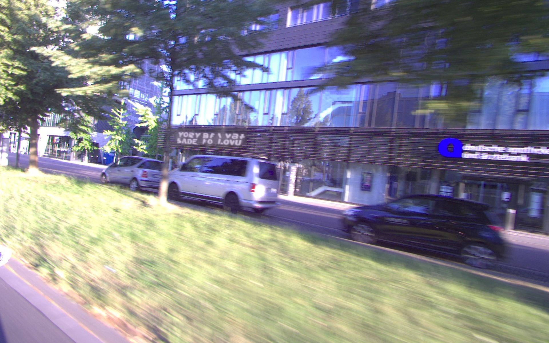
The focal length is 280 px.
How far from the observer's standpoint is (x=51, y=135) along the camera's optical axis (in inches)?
1708

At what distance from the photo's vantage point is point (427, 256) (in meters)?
6.88

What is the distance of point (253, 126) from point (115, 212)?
56.0 ft

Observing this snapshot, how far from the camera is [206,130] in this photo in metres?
26.3

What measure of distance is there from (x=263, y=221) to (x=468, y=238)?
16.9 ft

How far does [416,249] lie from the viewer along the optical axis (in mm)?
7625

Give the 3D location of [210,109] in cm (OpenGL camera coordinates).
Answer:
(-616, 639, -2664)

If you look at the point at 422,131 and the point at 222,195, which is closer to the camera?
the point at 222,195

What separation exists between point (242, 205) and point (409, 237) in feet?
16.7

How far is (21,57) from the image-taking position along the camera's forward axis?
36.1 feet

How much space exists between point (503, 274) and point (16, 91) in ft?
57.1

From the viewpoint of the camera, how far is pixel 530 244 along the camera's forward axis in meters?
10.8

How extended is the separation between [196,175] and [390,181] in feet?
41.7

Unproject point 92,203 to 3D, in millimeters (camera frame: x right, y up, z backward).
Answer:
(-5192, -649, -7989)

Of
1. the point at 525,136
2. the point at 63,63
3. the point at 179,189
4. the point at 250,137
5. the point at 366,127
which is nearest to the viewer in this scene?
the point at 63,63

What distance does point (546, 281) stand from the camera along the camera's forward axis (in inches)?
231

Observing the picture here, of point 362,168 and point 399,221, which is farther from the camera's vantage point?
point 362,168

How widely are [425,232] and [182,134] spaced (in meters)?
24.3

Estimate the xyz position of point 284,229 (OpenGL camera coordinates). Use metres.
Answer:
(0.22, -1.26, -7.37)

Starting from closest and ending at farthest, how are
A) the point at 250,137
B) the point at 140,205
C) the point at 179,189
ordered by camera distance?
the point at 140,205 < the point at 179,189 < the point at 250,137

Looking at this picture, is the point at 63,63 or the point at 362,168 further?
the point at 362,168

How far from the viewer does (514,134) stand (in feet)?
47.9

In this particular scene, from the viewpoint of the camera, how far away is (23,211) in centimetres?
551
